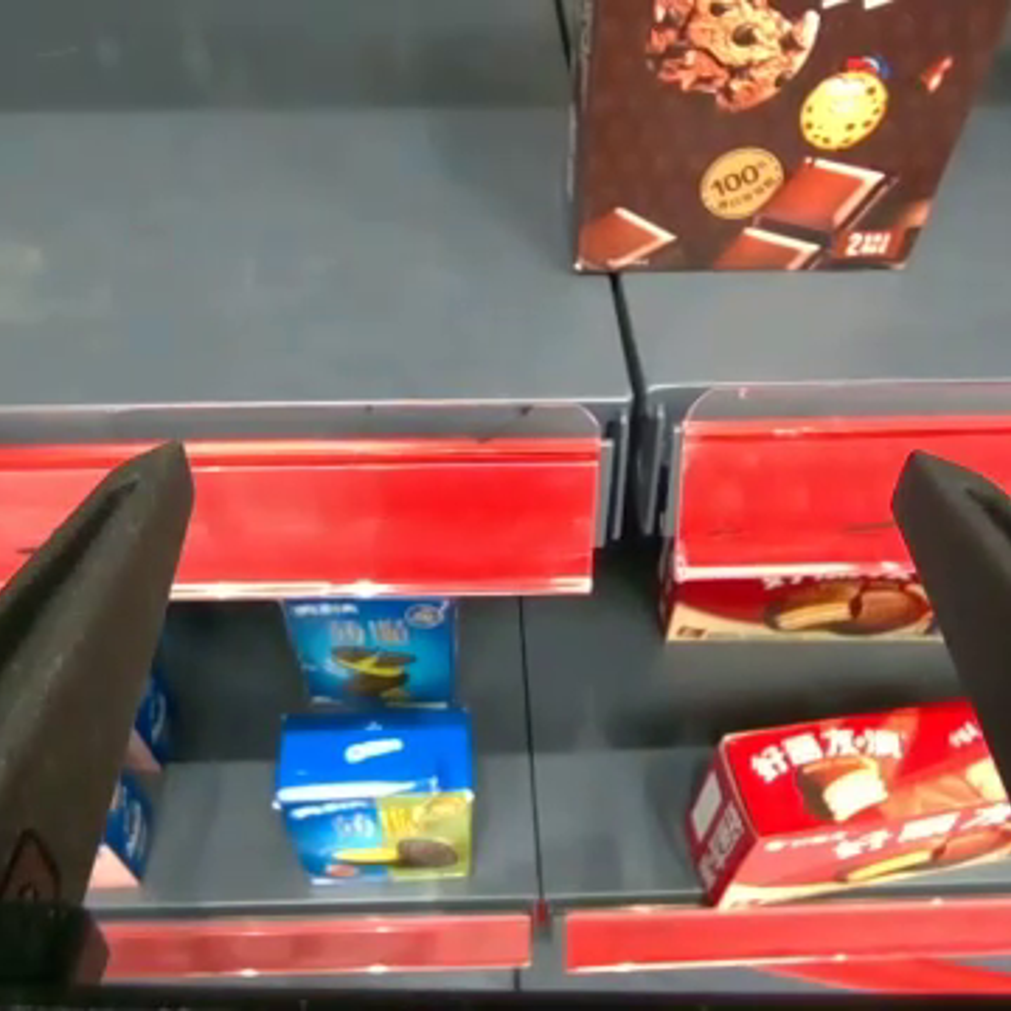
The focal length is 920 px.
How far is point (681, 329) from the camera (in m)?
0.230
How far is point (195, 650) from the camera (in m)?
0.619
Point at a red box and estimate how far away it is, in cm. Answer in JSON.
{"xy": [846, 801], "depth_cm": 47.8}
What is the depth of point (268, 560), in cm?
23.5
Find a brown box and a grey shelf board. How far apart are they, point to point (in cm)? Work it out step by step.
Brown box: at (773, 110), depth ≈ 21.1 cm
Grey shelf board: at (147, 206), depth ≈ 26.6 cm
Offset in the image plane ≈ 16.4 cm
Depth offset = 26.6 − 21.1 = 5.5 cm
Straight-line distance = √(offset in the image plane² + depth offset²) = √(16.4² + 5.5²) = 17.3 cm
